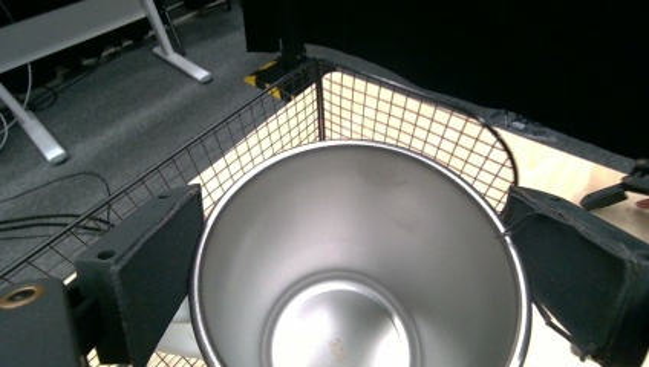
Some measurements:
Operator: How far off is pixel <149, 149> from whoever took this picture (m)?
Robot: 1.417
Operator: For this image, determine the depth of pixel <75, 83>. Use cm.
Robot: 176.9
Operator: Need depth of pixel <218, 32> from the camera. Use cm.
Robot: 207.1
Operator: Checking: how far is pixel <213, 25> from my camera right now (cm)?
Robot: 214.5
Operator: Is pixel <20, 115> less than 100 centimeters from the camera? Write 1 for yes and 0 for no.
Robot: 0
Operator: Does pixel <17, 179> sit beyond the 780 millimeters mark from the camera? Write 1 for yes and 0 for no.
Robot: 1
